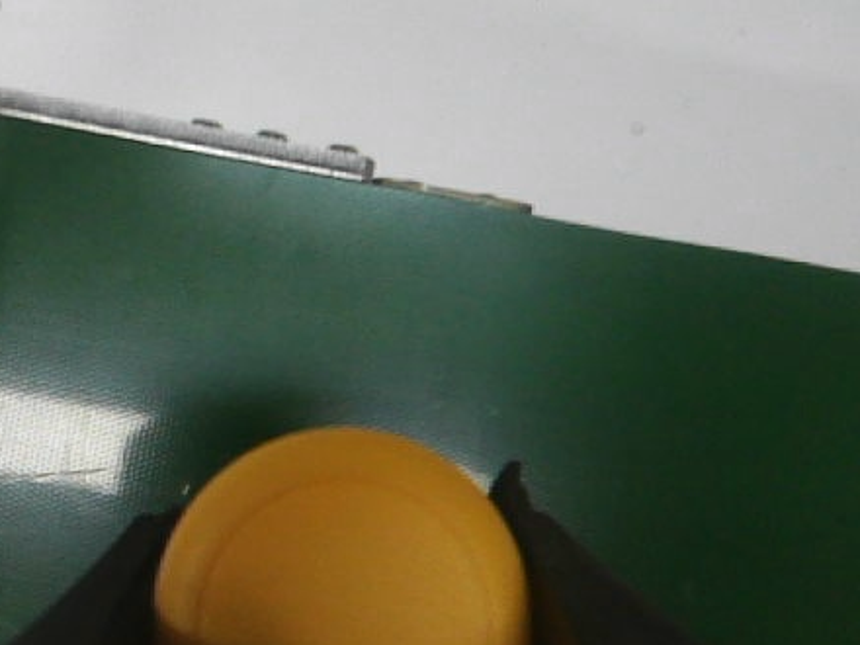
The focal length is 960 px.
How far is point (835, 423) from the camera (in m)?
0.192
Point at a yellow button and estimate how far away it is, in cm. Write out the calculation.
Location: (341, 579)
Edges: (159, 628), (526, 628)
Apparent size = 526 - 159 = 367 px
Real size ~ 4.0 cm
Distance = focal length * real size / apparent size = 960 * 4.0 / 367 = 10.5 cm
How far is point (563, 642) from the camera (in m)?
0.097
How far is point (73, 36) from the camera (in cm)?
25.9
